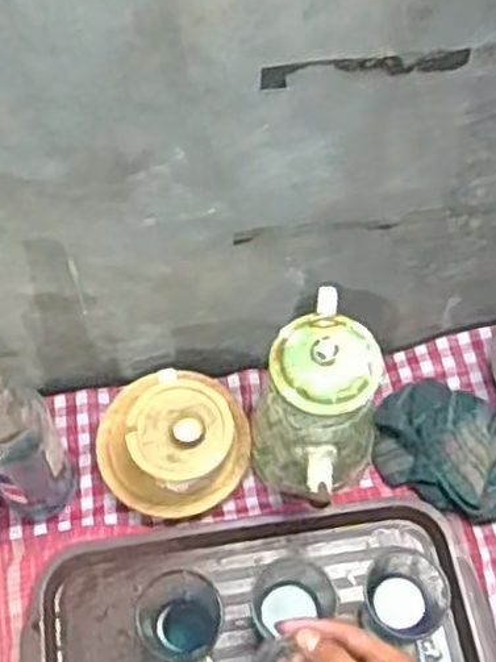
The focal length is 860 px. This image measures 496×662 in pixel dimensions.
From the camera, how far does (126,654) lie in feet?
2.663

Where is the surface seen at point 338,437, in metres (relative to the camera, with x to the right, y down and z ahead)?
(0.081, 0.095, 0.771)

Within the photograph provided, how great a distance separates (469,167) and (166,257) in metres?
0.269

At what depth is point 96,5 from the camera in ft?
1.722

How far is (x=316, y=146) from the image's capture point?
0.665m

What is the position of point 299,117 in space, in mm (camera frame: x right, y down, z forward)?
(37, -157, 636)

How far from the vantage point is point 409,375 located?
94.5 cm

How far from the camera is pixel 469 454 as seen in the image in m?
0.880

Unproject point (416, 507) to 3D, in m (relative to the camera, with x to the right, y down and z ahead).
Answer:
(0.167, 0.175, 0.858)

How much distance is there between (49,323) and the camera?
33.63 inches

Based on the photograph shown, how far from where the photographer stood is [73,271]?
772 millimetres

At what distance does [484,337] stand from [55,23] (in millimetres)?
604

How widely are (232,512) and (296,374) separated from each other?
21.2 cm

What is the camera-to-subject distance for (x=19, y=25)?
531 millimetres

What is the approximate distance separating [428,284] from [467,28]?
1.129ft

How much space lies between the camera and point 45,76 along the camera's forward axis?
0.570 metres

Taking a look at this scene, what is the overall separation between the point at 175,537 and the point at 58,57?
1.605 feet

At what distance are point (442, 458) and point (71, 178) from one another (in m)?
0.466
